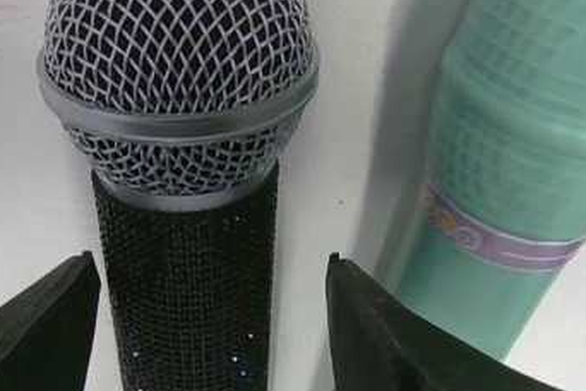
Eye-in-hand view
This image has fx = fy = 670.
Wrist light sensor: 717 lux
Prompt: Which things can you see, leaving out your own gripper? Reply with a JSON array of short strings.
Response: ["black glittery microphone with a silver head", "teal object with a purple band", "white surface"]

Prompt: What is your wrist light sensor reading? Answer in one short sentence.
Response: My wrist light sensor reads 717 lux.

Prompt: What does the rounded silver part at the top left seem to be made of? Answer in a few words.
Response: Metal wire mesh

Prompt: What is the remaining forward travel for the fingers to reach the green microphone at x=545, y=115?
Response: 0.009 m.

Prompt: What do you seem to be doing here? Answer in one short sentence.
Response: I seem to be lining up my gripper to grasp the black microphone.

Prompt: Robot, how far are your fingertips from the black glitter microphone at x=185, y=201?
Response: 0.034 m.

